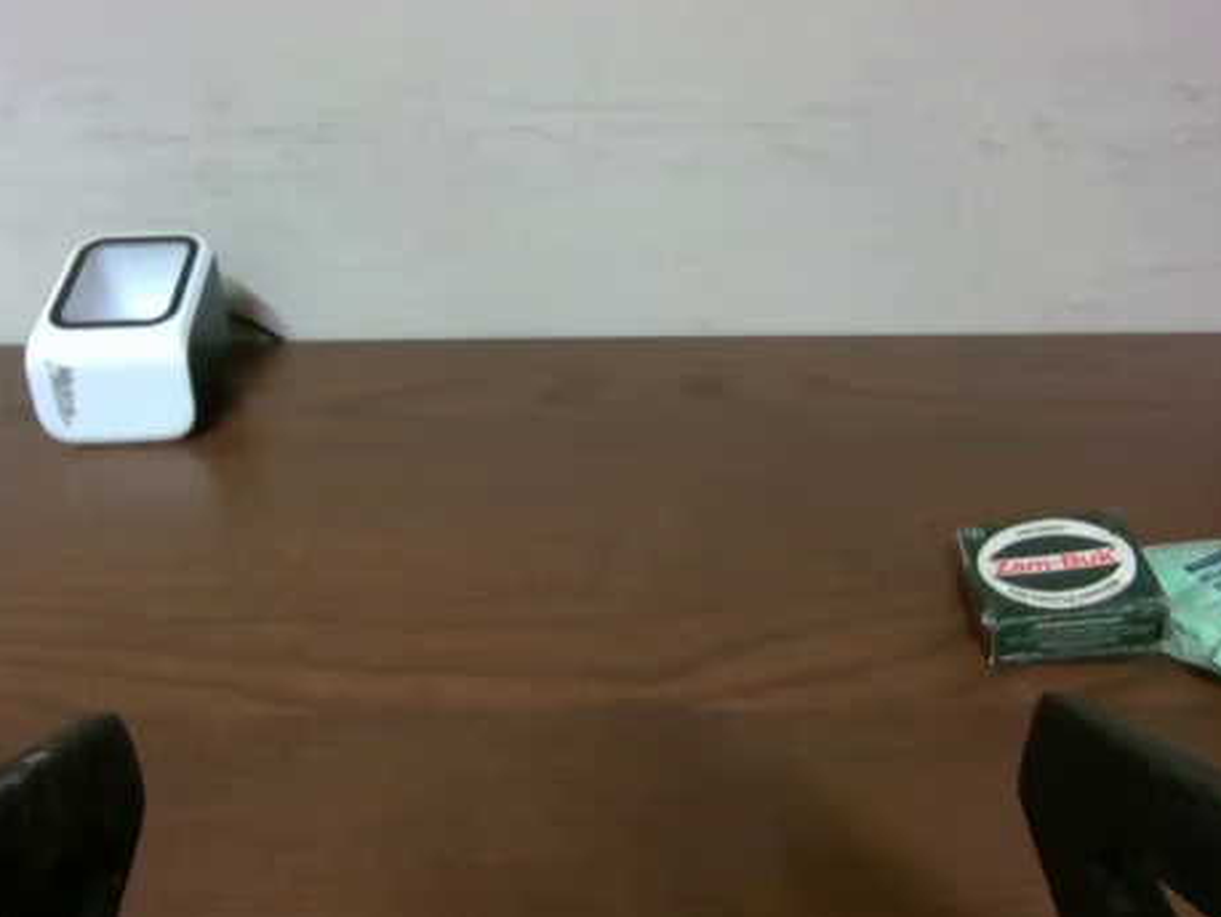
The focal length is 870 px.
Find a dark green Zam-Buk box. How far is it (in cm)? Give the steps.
Location: (1067, 598)
Edge pixels: (972, 598), (1155, 579)
Size in the image = √((1155 − 972)² + (598 − 579)²) = 184 px
Real size ≈ 7.0 cm
Depth = focal length × real size ÷ size in the image = 870 × 7.0 ÷ 184 = 33.1 cm
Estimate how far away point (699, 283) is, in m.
0.60
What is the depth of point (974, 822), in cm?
27.8
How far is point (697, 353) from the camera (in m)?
0.60
